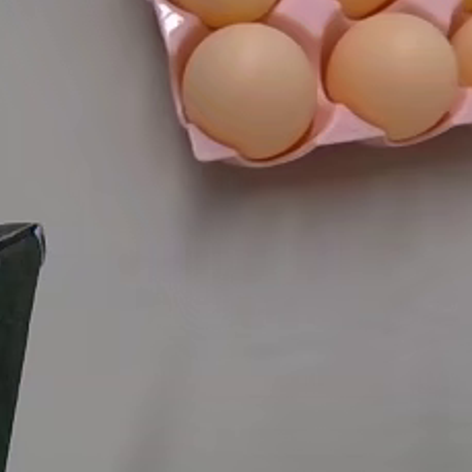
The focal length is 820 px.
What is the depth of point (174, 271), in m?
0.228
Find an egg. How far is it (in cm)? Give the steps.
Location: (248, 77)
Opposite edges: (194, 53), (309, 122)
Size in the image = sqrt((309 - 194)^2 + (122 - 53)^2) = 134 px
Actual size ≈ 3.7 cm
Depth = focal length * actual size / size in the image = 820 * 3.7 / 134 = 22.6 cm
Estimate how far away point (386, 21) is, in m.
0.246
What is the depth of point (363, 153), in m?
0.266
